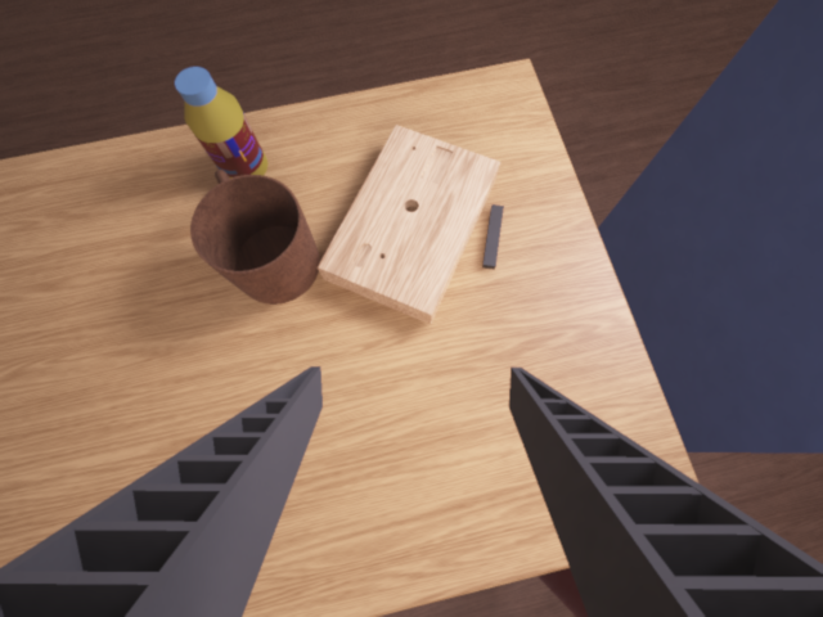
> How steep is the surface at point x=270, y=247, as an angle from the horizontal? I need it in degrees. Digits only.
0
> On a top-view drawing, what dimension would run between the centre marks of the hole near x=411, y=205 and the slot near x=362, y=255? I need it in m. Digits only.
0.071
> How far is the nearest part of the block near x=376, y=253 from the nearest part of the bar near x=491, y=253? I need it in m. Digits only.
0.008
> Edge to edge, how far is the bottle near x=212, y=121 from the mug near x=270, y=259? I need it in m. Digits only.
0.023
